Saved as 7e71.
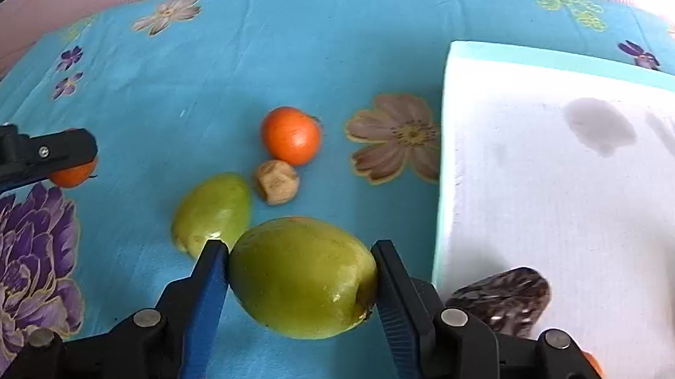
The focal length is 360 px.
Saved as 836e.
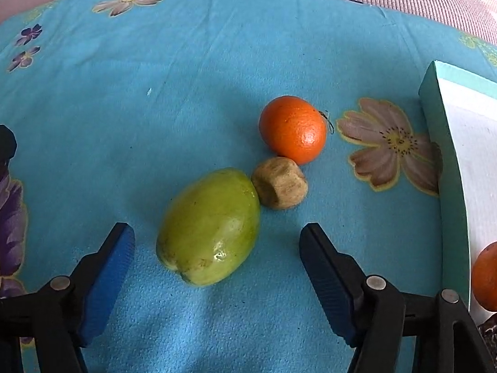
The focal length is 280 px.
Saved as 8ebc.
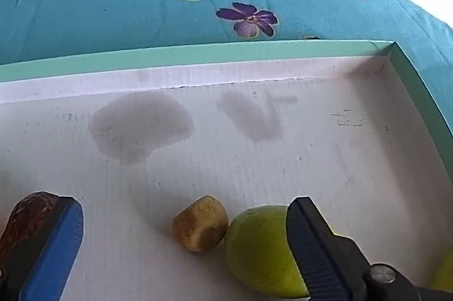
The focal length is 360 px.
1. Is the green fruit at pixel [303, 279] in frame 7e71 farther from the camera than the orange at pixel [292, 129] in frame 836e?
nope
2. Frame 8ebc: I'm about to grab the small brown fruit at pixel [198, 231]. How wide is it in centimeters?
2.6cm
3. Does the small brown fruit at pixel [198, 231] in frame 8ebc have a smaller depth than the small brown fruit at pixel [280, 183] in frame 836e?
nope
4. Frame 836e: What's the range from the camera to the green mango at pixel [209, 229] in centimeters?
9.6cm
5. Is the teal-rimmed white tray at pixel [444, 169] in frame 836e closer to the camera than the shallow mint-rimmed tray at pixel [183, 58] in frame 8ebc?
yep
